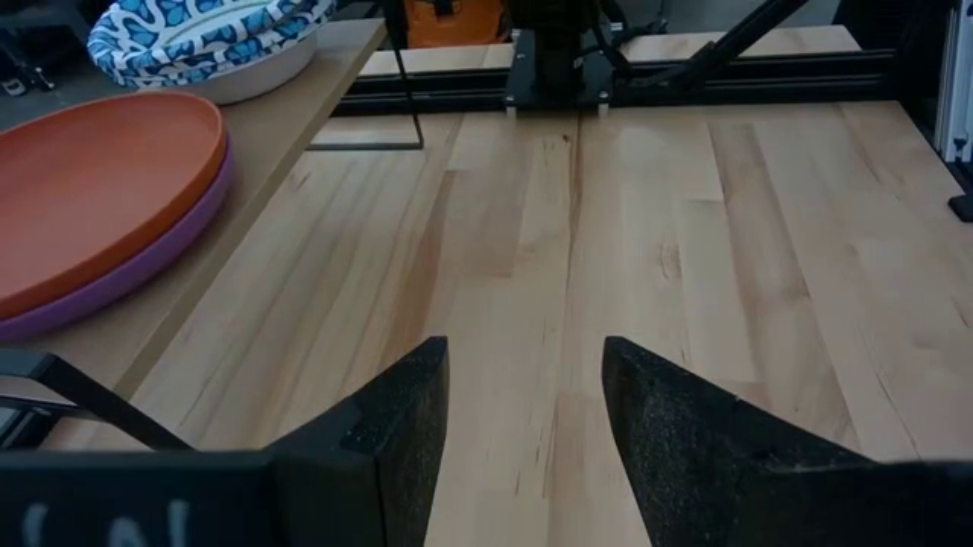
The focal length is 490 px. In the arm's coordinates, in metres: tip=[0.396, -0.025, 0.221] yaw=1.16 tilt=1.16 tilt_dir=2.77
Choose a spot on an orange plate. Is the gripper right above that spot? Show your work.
Orange plate: at (110, 166)
Going straight down, the gripper lands: below the picture
Offset right in the picture ≈ -0.245 m
Offset up in the picture ≈ 0.194 m
Picture right, in the arm's axes = (cos(yaw), sin(yaw)) = (cos(1.16), sin(1.16)) = (0.399, 0.917)
Picture up, in the arm's axes = (-sin(yaw), cos(yaw)) = (-0.917, 0.399)
Move = offset right · picture right + offset up · picture up = -0.245 · (0.399, 0.917) + 0.194 · (-0.917, 0.399) = (-0.276, -0.147) m
Target = tip + move = (0.396, -0.025) + (-0.276, -0.147) = (0.120, -0.172) m
Length of the move = √((-0.276)² + (-0.147)²) = 0.313 m
Lined up (within 0.02 m)? 0.313 ≥ 0.02, so no
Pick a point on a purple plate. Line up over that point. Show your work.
Purple plate: at (119, 281)
Going straight down, the gripper lands: below the picture
Offset right in the picture ≈ -0.195 m
Offset up in the picture ≈ 0.102 m
Picture right, in the arm's axes = (cos(yaw), sin(yaw)) = (cos(1.16), sin(1.16)) = (0.399, 0.917)
Picture up, in the arm's axes = (-sin(yaw), cos(yaw)) = (-0.917, 0.399)
Move = offset right · picture right + offset up · picture up = -0.195 · (0.399, 0.917) + 0.102 · (-0.917, 0.399) = (-0.171, -0.138) m
Target = tip + move = (0.396, -0.025) + (-0.171, -0.138) = (0.225, -0.163) m
Length of the move = √((-0.171)² + (-0.138)²) = 0.220 m
Lined up before the move (within 0.02 m)? 0.220 ≥ 0.02, so no
